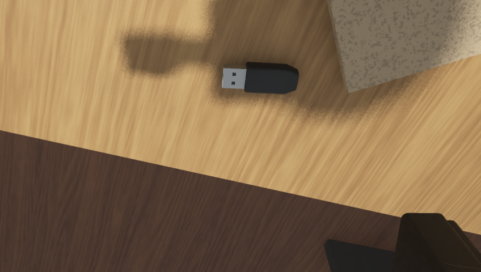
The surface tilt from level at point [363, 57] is 0°.
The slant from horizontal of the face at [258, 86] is 0°.
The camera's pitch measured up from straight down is 38°.
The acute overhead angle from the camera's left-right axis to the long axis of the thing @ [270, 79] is 6°.
